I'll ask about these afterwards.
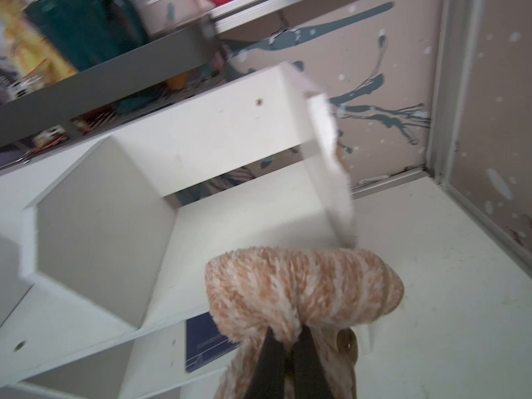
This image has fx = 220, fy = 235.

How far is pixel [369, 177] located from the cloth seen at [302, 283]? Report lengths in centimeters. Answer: about 59.3 centimetres
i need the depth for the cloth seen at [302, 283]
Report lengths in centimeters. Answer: about 8.1 centimetres
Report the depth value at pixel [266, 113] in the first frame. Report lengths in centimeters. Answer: about 23.2 centimetres
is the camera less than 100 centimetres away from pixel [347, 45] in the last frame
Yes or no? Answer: yes
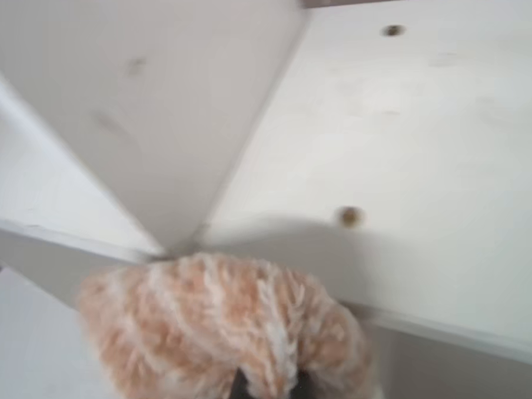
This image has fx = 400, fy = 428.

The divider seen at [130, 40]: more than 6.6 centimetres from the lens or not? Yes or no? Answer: yes
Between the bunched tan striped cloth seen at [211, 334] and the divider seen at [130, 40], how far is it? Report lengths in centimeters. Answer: about 7.7 centimetres
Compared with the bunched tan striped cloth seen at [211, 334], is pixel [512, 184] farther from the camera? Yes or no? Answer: yes
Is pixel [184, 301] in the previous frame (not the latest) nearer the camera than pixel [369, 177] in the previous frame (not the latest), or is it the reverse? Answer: pixel [184, 301] in the previous frame (not the latest)
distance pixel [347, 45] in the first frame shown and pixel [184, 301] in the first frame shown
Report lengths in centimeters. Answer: about 47.5 centimetres
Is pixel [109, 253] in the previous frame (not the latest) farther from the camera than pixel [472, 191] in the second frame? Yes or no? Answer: yes
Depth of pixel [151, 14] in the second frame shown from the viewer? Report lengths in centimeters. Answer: about 11.4 centimetres
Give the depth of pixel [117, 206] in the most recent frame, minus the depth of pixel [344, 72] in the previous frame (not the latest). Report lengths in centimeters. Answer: -32.7 centimetres
